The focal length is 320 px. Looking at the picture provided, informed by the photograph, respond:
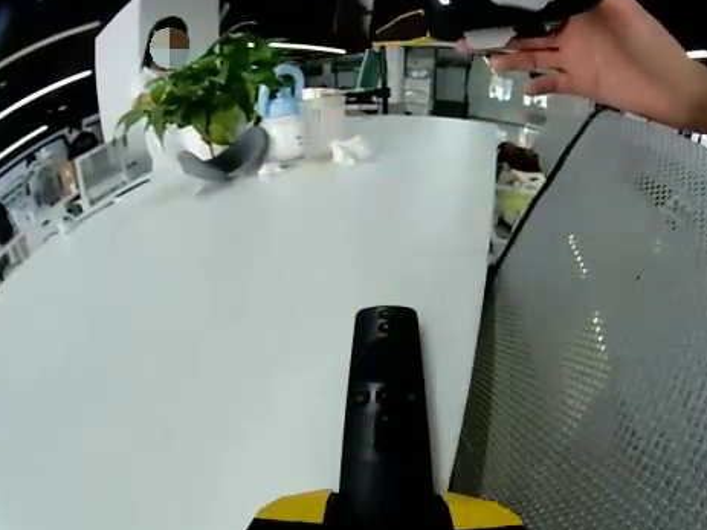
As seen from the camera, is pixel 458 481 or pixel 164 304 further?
pixel 164 304

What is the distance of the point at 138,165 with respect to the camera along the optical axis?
92.79 inches

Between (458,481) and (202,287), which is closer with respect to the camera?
(458,481)

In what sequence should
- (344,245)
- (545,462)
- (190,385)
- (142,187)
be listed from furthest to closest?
(142,187) → (344,245) → (190,385) → (545,462)

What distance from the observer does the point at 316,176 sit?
1.645 ft

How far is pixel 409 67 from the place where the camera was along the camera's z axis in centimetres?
468.0

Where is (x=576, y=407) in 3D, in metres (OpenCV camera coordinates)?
(0.103, 0.061, 0.112)

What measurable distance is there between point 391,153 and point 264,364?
53.7cm

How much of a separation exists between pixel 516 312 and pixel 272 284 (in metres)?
0.183

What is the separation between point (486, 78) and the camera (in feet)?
13.950

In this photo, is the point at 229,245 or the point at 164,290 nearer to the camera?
the point at 164,290

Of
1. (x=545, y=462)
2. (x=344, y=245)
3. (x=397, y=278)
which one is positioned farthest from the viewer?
(x=344, y=245)

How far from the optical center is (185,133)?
1.864 feet

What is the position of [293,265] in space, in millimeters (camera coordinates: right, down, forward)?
(-51, -1, 275)

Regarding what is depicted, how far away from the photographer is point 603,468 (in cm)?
7.9

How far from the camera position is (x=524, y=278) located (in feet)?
0.665

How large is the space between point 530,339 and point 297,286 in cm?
17.0

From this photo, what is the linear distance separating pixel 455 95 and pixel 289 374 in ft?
18.905

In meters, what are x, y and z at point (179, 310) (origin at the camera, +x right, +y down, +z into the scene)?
(-0.144, 0.030, 0.238)

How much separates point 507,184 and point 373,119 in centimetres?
56.5

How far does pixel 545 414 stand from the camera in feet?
0.408

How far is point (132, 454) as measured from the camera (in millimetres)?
130

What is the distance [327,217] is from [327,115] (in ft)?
0.939
